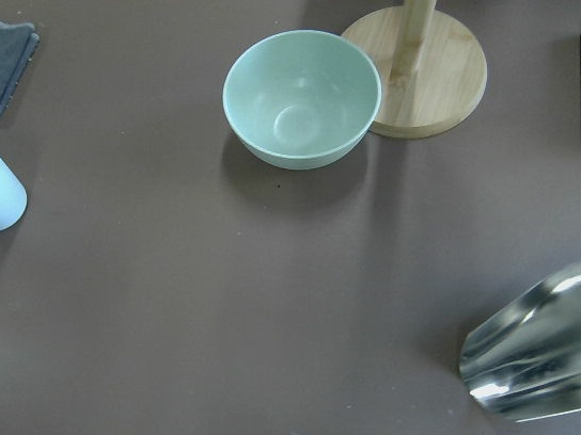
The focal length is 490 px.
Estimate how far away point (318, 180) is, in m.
0.45
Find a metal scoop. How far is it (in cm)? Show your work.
Pixel: (538, 357)
Endpoints: (527, 290), (527, 420)
Apparent span = 420 − 290 = 130 px
True span ≈ 9.5 cm
Depth = focal length × true span ÷ apparent span = 490 × 9.5 ÷ 130 = 35.8 cm
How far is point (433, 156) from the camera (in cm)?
44.9
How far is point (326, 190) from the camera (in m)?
0.45
